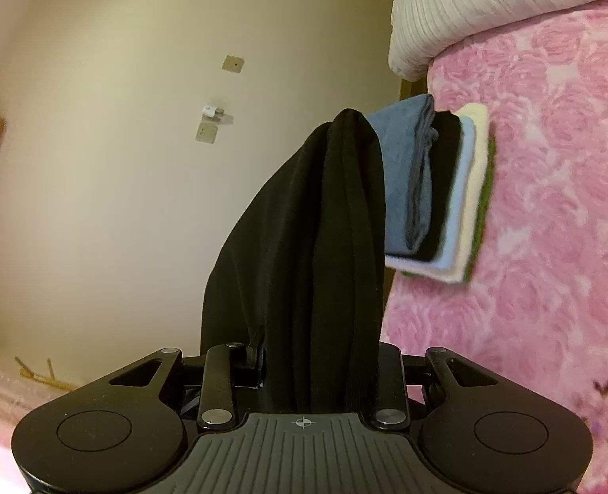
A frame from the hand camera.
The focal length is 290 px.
Q: Distance from camera to the surface at (153, 168): does it exceed 1.5m? Write 1 for yes and 0 for no.
A: 0
Q: When you look at this picture and think about how far things are from the camera, which would you say is nearer, the surface at (330, 302) or the surface at (334, 74)?
A: The surface at (330, 302)
Q: From where this photo was taken, how far away is the surface at (103, 316)?
A: 1.153m
Q: What's the camera depth reading for the surface at (212, 379)?
A: 0.072m
Q: the depth at the surface at (65, 370)?
A: 1.078m
Q: Estimate the distance between the camera and the surface at (172, 49).
A: 1.094m
Q: Measure the straight-line distance from the surface at (212, 379) to the surface at (334, 74).
A: 1.648m
